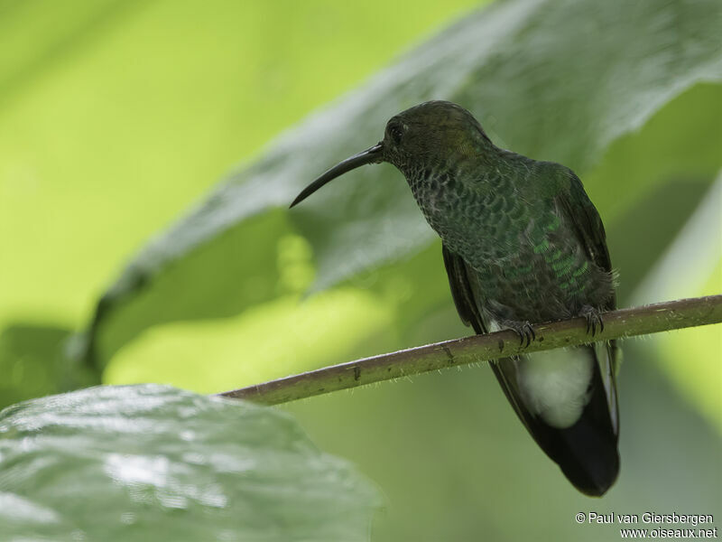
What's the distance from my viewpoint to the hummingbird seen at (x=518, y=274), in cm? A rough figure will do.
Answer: 29 cm
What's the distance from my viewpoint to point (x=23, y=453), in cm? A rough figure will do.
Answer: 18 cm
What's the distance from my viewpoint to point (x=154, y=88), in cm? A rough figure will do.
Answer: 36 cm
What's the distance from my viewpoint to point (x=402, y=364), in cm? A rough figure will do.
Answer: 21 cm
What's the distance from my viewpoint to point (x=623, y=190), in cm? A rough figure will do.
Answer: 28 cm
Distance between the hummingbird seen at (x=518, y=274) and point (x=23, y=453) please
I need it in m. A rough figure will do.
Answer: 0.14 m
